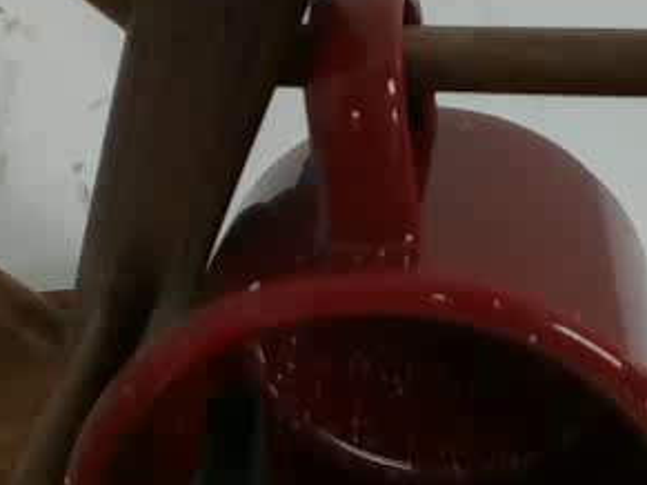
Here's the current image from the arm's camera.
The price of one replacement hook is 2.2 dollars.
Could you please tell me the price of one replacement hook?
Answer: One replacement hook costs 2.2 dollars.
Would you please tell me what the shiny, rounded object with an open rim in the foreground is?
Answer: It is a red mug, seen with its open rim towards the camera.
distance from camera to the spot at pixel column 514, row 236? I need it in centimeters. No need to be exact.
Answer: approx. 20 centimetres
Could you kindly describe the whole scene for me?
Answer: A glossy red mug hangs by its handle from a brown horizontal peg, with its open rim towards the camera. A thick brown post stands to the left, and the background is mostly pale. The lighting is dim and the picture is a little blurry.
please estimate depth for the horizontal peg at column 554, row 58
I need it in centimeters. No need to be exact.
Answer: approx. 19 centimetres
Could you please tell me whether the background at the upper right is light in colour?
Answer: Yes, it is.
